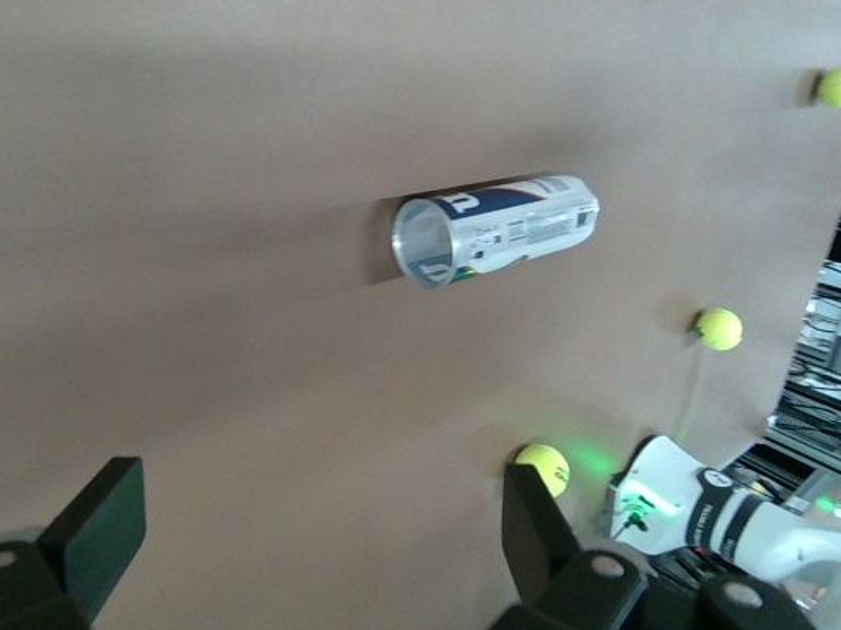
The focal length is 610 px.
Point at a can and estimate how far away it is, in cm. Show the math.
Position in the image: (463, 235)
Opposite edges: (489, 187), (502, 267)
Size in the image = √((502 − 489)² + (267 − 187)²) = 81 px
Actual size ≈ 7.0 cm
Distance from the camera = focal length × actual size / size in the image = 610 × 7.0 / 81 = 52.7 cm
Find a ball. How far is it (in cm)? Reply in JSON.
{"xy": [548, 460], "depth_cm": 75.5}
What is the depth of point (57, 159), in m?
0.354
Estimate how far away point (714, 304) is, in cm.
105.1
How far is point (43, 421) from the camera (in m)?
0.396
